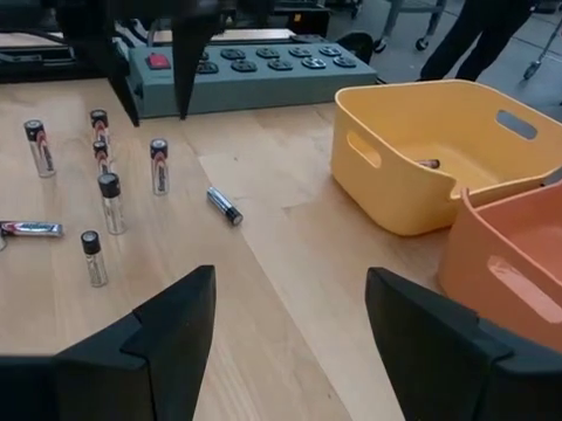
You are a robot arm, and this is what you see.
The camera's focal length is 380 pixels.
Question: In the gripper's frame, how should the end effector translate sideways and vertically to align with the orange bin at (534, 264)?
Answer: Right 5.4 inches and down 1.6 inches

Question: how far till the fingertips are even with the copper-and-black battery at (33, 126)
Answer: 8.1 inches

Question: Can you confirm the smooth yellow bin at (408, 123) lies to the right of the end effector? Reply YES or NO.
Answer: YES

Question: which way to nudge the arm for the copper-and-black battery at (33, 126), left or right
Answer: Left

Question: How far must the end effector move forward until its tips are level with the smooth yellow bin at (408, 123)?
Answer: 12.9 inches

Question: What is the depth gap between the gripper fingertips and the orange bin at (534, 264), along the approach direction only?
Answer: 3.2 inches

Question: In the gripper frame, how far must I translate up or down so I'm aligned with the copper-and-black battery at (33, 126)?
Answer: Up 0.6 inches

